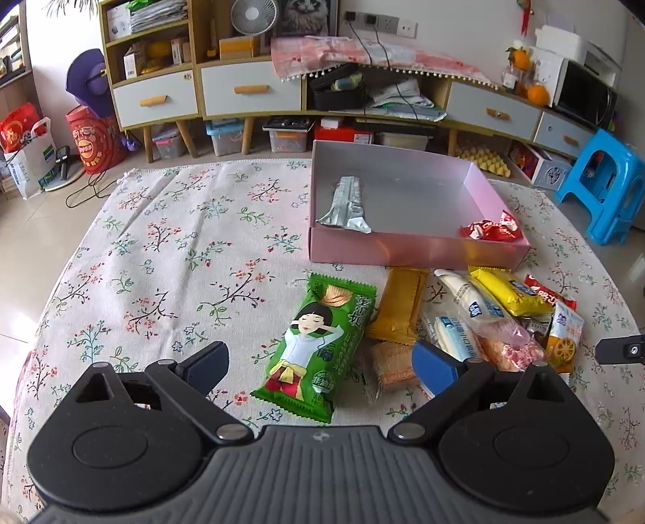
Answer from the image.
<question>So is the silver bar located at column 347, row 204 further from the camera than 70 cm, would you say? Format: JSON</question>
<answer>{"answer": false}</answer>
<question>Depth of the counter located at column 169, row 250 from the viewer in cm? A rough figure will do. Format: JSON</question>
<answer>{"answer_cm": 30}</answer>
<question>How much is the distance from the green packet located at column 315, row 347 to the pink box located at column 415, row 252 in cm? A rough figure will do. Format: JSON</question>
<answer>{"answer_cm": 15}</answer>
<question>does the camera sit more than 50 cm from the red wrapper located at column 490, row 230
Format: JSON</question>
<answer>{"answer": false}</answer>
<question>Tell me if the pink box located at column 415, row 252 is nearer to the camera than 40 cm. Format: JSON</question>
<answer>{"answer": true}</answer>
